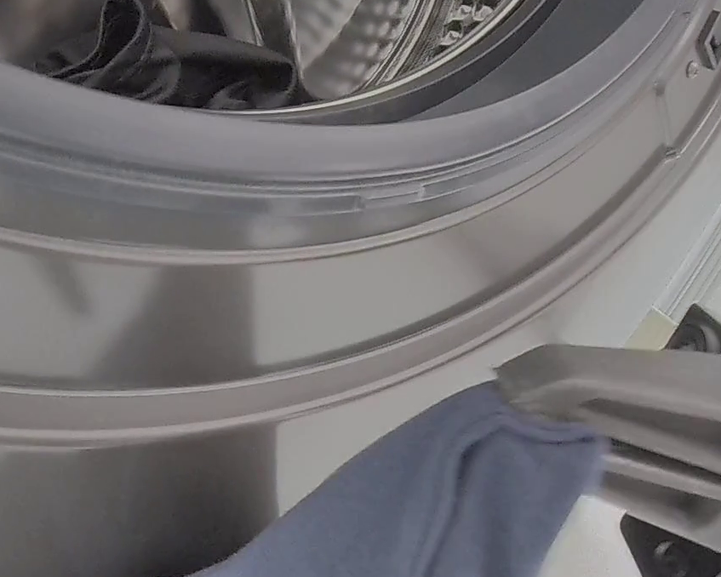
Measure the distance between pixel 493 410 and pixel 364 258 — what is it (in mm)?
84

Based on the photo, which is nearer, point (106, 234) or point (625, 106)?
point (106, 234)

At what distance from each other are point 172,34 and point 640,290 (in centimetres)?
28.0

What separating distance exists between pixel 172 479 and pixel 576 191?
0.191m

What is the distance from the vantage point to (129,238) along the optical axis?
10.5 centimetres

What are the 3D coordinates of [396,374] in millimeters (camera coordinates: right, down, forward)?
(14, 32, 167)

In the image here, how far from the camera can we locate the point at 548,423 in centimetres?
6.4

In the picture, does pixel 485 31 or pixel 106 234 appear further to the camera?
pixel 485 31

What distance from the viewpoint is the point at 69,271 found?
102 mm

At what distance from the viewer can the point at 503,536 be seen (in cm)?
6.3

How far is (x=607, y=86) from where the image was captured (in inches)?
5.98

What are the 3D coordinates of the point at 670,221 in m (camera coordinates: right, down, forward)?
(0.161, -0.044, 0.214)

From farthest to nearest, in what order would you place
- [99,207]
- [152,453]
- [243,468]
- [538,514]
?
[243,468]
[152,453]
[99,207]
[538,514]

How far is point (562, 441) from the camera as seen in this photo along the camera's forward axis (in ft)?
0.202

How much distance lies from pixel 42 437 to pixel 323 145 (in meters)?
0.112

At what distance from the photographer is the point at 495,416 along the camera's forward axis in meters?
0.067

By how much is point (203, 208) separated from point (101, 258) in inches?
1.16

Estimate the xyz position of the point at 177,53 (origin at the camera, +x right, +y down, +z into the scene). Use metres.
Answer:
(-0.085, -0.118, 0.203)

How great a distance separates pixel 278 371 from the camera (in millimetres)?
148

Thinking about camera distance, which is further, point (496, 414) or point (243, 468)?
point (243, 468)

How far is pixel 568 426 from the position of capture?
0.063 meters

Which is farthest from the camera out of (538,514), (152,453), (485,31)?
(485,31)

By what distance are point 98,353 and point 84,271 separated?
2.5 cm
